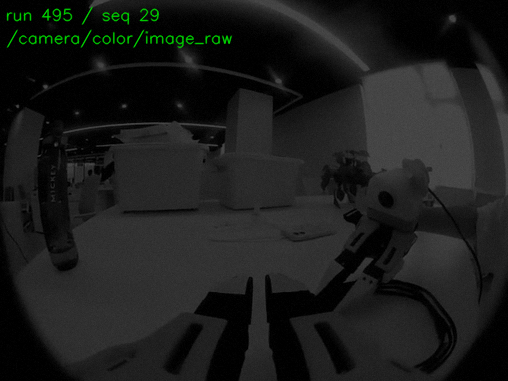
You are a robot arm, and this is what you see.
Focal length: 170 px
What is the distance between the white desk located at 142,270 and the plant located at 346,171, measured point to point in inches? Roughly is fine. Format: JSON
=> {"answer_in": 35}
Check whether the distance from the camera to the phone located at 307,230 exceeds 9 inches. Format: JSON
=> {"answer": true}
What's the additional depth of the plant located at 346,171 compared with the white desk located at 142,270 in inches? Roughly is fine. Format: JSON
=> {"answer_in": 23}
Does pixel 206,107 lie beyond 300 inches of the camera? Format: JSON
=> {"answer": false}
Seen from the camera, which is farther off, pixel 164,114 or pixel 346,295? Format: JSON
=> {"answer": "pixel 164,114"}
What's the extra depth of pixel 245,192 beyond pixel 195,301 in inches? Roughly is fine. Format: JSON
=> {"answer_in": 22}
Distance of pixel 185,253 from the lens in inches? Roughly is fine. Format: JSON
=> {"answer_in": 11}
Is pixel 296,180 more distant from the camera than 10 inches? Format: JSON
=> {"answer": true}
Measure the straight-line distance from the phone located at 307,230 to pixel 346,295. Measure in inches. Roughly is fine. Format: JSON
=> {"answer_in": 11}
